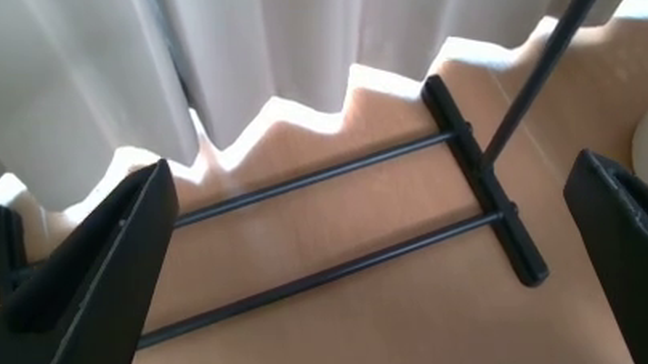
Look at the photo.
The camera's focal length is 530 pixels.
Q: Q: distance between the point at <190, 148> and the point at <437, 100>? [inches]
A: approximately 17.5in
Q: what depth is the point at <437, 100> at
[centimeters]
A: approximately 95.6cm
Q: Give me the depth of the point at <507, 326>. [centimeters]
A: approximately 79.0cm
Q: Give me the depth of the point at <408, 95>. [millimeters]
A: approximately 990mm
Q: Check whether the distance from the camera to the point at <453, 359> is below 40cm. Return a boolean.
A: false
